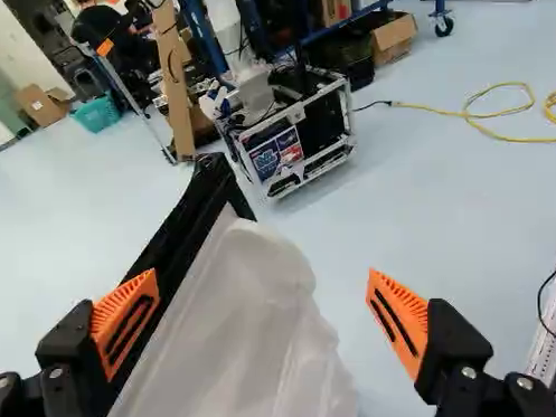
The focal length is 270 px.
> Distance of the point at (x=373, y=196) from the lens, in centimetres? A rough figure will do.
Around 128 centimetres.
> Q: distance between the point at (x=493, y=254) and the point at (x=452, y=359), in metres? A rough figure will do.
Around 1.06 metres.
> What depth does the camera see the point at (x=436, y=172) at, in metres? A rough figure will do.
Around 1.27 metres.
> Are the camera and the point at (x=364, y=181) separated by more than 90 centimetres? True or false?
True.
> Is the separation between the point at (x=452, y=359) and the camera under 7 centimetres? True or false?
False.
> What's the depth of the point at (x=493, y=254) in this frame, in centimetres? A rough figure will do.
Around 94 centimetres.
